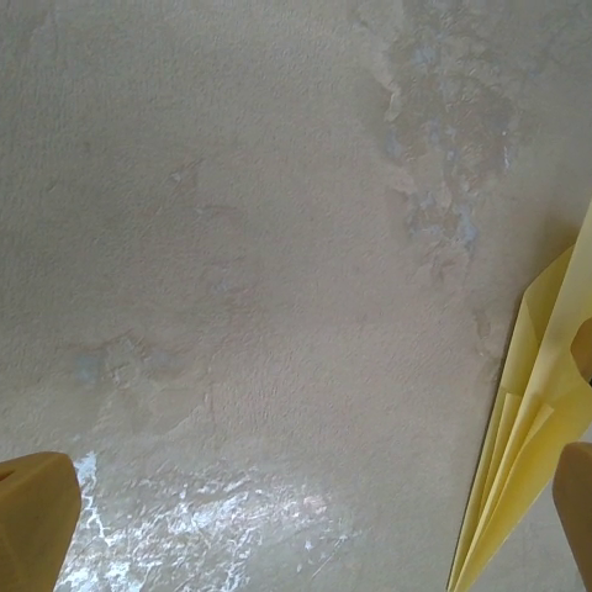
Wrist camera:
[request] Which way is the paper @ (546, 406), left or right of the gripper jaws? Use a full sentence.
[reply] From the hand's current position, the paper @ (546, 406) is to the right.
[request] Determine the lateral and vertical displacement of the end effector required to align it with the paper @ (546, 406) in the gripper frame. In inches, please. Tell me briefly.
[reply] You'd move 4.6 inches right and 3.2 inches down.
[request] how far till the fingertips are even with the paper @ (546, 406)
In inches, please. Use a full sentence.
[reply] The approach-axis offset between the TCP and the paper @ (546, 406) is 4.6 inches.
